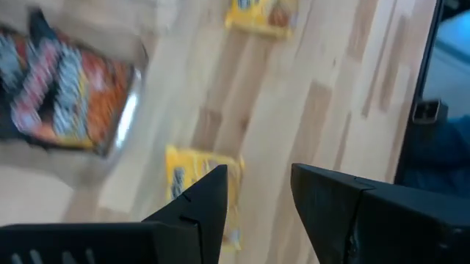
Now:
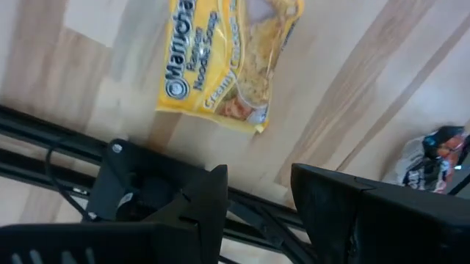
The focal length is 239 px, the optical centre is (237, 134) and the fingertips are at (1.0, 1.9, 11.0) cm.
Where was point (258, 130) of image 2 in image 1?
[237, 248]
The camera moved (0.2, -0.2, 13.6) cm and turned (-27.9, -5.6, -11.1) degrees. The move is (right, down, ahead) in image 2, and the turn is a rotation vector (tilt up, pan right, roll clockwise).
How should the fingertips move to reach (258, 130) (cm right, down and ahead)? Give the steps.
In image 1: (237, 248)
Lens distortion: small
With the camera's turn undone = (237, 248) rotated by (27.9, 5.6, 11.1) degrees = (250, 125)
Disparity in x = 250 - 258 = -8 px, too small to triangulate
Depth by eye: about 24.5 cm
Right of the camera = (x - centre x) * depth / focal length = (258 - 237) * 24.5 / 239 = 2.2 cm
Down from the camera = (y - centre y) * depth / focal length = (130 - 134) * 24.5 / 239 = -0.4 cm
Offset = (right, down, depth) - fingertips = (2.2, -0.4, 24.5) - (1.0, 1.9, 11.0) = (1.2, -2.3, 13.5) cm
Between the fingers? no
